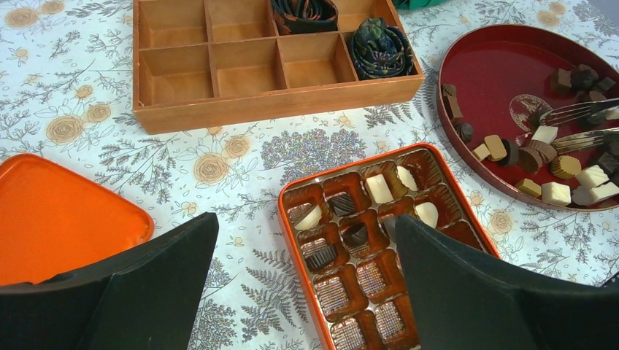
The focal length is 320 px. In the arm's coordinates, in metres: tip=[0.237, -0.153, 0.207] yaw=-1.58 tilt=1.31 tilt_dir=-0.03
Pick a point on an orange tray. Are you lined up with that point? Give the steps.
Orange tray: pixel (353, 291)
Going straight down, the gripper lands at: (292, 276)
Error right in the image ≈ 0.062 m
Error up in the image ≈ -0.015 m
Image right, in the arm's axes = (cos(yaw), sin(yaw)) = (cos(-1.58), sin(-1.58)) = (-0.009, -1.000)
Image up, in the arm's axes = (-sin(yaw), cos(yaw)) = (1.000, -0.009)
Move = error right × image right + error up × image up = 0.062 × (-0.009, -1.000) + (-0.015) × (1.000, -0.009) = (-0.016, -0.062) m
Goal = tip + move = (0.237, -0.153) + (-0.016, -0.062) = (0.221, -0.215) m
Length of the move = √((-0.016)² + (-0.062)²) = 0.064 m
Lined up (within 0.02 m)? 0.064 ≥ 0.02, so no
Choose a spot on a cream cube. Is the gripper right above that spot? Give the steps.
Cream cube: pixel (555, 191)
Going straight down, the gripper lands at: (292, 276)
Error right in the image ≈ 0.316 m
Error up in the image ≈ 0.101 m
Image right, in the arm's axes = (cos(yaw), sin(yaw)) = (cos(-1.58), sin(-1.58)) = (-0.009, -1.000)
Image up, in the arm's axes = (-sin(yaw), cos(yaw)) = (1.000, -0.009)
Move = error right × image right + error up × image up = 0.316 × (-0.009, -1.000) + 0.101 × (1.000, -0.009) = (0.098, -0.317) m
Goal = tip + move = (0.237, -0.153) + (0.098, -0.317) = (0.335, -0.470) m
Length of the move = √(0.098² + (-0.317)²) = 0.332 m
Lined up (within 0.02 m)? 0.332 ≥ 0.02, so no
